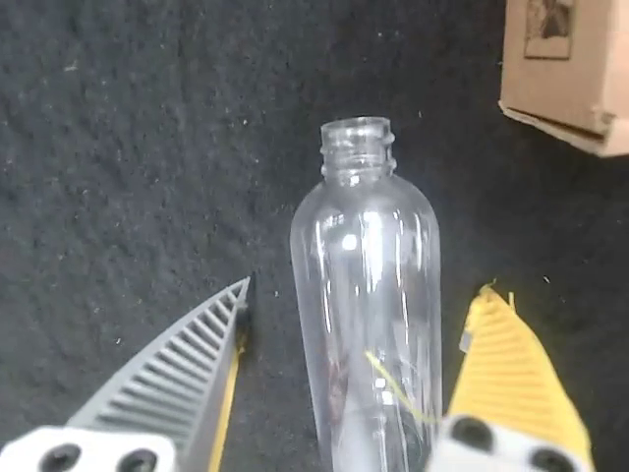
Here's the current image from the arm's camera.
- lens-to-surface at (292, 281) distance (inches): 6.2
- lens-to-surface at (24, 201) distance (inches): 5.9
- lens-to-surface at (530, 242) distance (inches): 5.9
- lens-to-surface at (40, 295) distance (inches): 6.4
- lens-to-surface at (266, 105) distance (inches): 5.4
